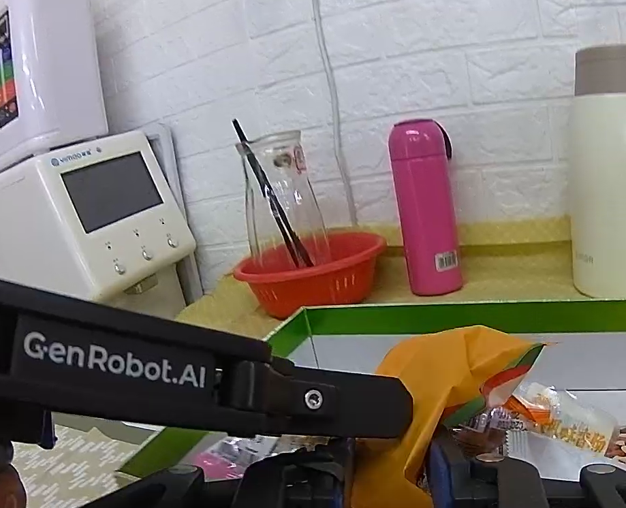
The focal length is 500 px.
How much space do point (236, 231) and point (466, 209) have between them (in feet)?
1.213

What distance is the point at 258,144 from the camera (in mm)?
569

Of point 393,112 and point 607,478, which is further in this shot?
point 393,112

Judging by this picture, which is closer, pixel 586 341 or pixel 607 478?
pixel 607 478

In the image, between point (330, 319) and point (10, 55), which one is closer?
point (330, 319)

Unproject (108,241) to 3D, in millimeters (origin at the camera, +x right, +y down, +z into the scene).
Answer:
(-297, -24, 695)

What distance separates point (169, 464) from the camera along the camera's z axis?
0.820ft

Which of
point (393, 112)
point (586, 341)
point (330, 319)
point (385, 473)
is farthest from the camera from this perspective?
point (393, 112)

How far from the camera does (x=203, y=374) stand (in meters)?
0.091

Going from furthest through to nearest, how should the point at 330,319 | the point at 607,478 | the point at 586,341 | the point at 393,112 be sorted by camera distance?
1. the point at 393,112
2. the point at 330,319
3. the point at 586,341
4. the point at 607,478

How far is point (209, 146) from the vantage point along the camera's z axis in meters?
0.796

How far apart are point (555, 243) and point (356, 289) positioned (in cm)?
25.1

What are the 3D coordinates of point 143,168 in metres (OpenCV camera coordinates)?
(-0.278, -0.142, 0.790)

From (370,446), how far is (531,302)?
232mm

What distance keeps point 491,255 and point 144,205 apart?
0.521 metres

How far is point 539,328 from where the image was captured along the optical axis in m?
0.315

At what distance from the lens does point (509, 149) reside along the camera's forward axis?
58.4 cm

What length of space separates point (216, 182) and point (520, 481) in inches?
30.36

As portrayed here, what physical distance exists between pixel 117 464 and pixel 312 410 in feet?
1.065

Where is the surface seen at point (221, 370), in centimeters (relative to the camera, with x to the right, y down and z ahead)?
(-1.8, 2.2, 9.6)

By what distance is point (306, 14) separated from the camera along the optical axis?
0.658 m

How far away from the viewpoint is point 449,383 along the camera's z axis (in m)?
0.132

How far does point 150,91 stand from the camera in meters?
0.824
